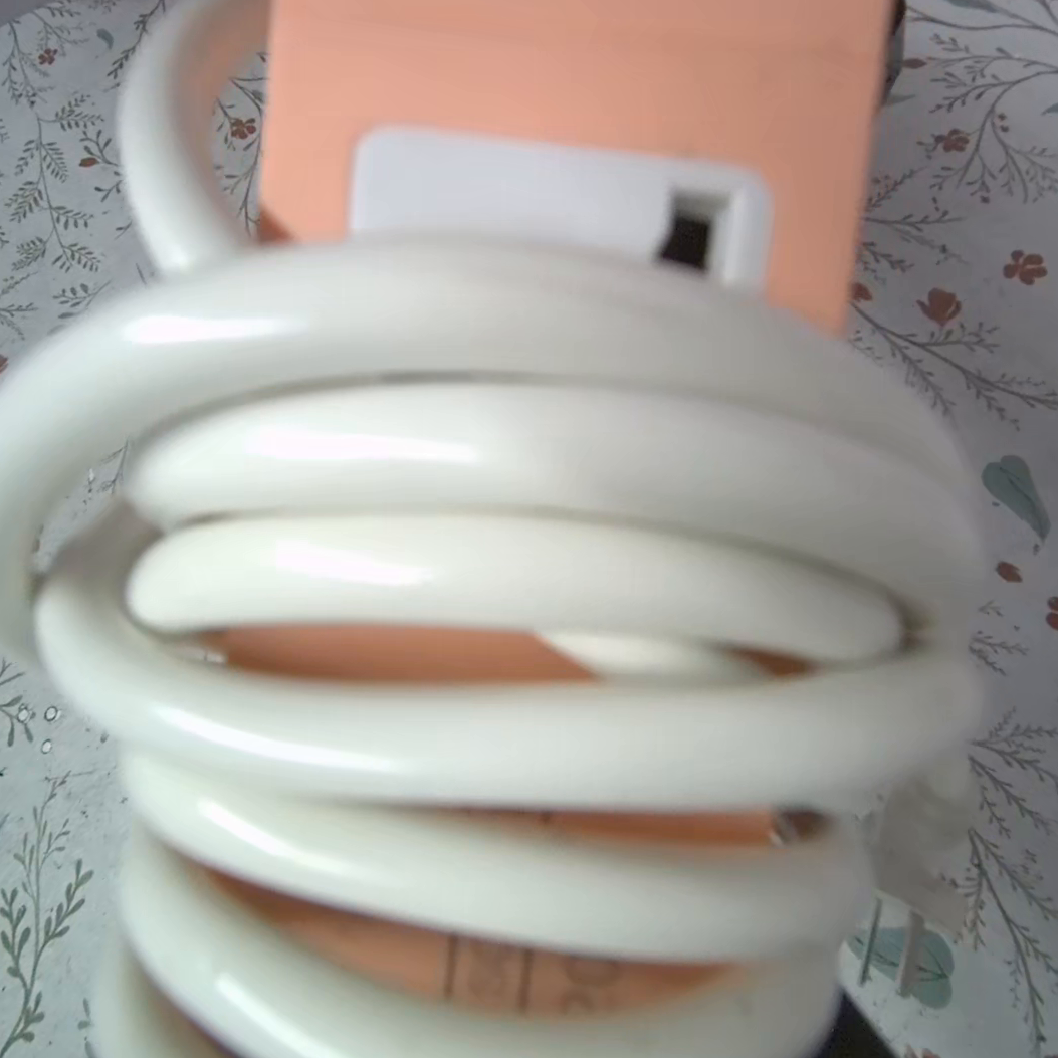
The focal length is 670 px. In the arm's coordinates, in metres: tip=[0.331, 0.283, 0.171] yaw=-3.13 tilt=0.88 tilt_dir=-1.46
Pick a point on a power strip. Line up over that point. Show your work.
Power strip: pixel (569, 50)
Where the gripper would land: (549, 859)
Gap right in the image ≈ 0.014 m
Gap up in the image ≈ 0.067 m
Image right, in the arm's axes = (cos(yaw), sin(yaw)) = (cos(-3.13), sin(-3.13)) = (-1.000, -0.012)
Image up, in the arm's axes = (-sin(yaw), cos(yaw)) = (0.012, -1.000)
Move = gap right × image right + gap up × image up = 0.014 × (-1.000, -0.012) + 0.067 × (0.012, -1.000) = (-0.013, -0.067) m
New position = tip + move = (0.331, 0.283) + (-0.013, -0.067) = (0.318, 0.216) m
Length of the move = √((-0.013)² + (-0.067)²) = 0.068 m
Lined up before moving (within 0.02 m)? 0.068 ≥ 0.02, so no
